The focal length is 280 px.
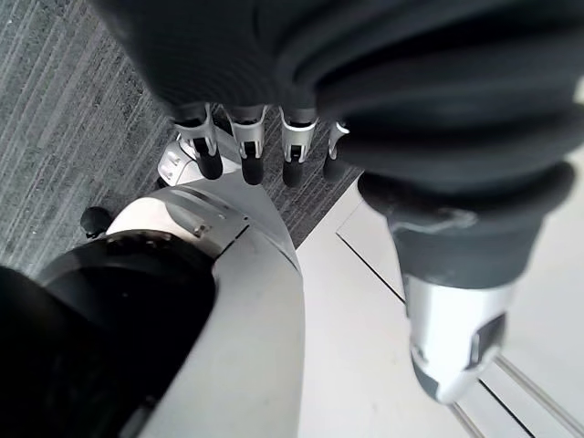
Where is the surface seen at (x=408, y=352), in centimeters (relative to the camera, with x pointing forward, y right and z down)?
(35.4, 13.7, 14.4)

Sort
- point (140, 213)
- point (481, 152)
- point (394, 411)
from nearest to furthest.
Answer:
point (481, 152) < point (140, 213) < point (394, 411)

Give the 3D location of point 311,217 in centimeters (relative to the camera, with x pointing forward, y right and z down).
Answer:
(70.8, 3.5, -4.6)

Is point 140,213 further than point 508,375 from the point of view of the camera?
No

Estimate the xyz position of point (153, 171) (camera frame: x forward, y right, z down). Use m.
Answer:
(0.596, -0.299, -0.136)

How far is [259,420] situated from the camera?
89mm

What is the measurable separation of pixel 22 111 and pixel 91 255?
0.636 metres

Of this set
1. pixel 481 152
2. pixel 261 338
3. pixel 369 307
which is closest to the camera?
pixel 481 152

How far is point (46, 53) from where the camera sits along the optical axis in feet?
1.605

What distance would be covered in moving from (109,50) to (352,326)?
2.071 ft

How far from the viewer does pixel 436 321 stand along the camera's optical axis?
2.60 inches

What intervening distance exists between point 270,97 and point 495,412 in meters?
0.315

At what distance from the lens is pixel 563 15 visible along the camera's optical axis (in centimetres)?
3.6

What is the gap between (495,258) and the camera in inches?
2.11

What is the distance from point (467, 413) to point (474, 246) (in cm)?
30.1

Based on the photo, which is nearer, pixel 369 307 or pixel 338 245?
pixel 369 307

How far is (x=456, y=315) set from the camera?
0.063m

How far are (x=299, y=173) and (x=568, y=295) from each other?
273mm

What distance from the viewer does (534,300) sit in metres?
0.275

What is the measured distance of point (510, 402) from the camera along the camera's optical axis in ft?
0.803

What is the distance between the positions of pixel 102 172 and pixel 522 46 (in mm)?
696

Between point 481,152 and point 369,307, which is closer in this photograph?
point 481,152

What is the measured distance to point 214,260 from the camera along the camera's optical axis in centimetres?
11.3
